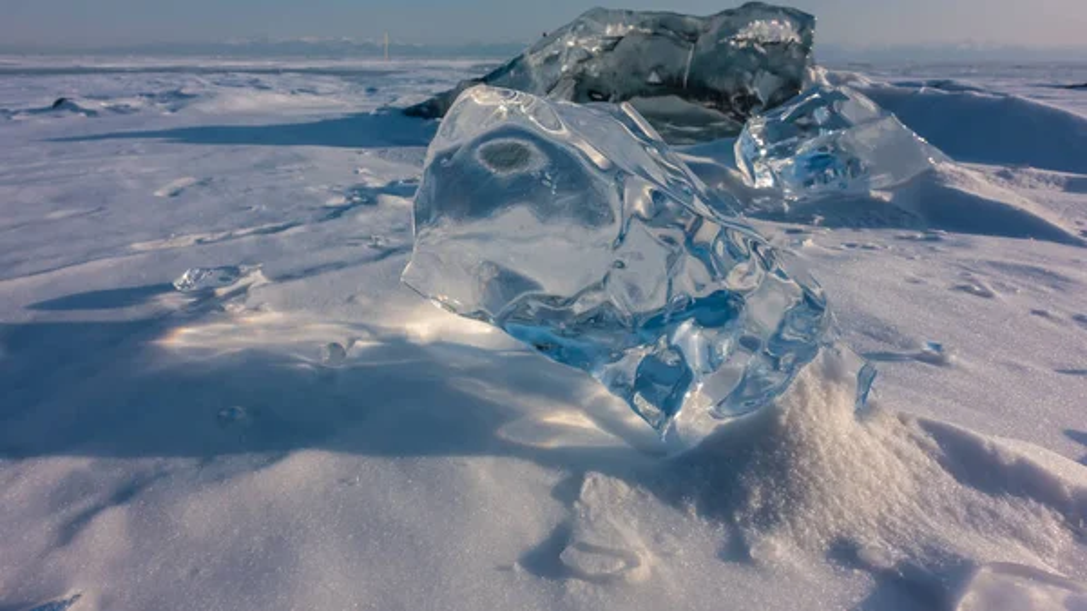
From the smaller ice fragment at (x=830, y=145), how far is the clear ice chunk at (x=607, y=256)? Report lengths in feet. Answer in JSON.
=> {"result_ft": 4.4}
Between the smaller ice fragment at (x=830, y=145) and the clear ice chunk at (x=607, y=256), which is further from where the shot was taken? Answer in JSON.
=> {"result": "smaller ice fragment"}
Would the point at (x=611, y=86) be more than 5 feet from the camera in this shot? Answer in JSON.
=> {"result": true}
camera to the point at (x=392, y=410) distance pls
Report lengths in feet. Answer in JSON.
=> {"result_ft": 2.7}
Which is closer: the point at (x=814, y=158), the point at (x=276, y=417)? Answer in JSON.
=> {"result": "point at (x=276, y=417)"}
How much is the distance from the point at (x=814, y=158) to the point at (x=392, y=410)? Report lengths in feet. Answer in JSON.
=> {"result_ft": 4.7}
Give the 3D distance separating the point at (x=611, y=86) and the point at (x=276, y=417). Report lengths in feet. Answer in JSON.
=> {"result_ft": 6.6}
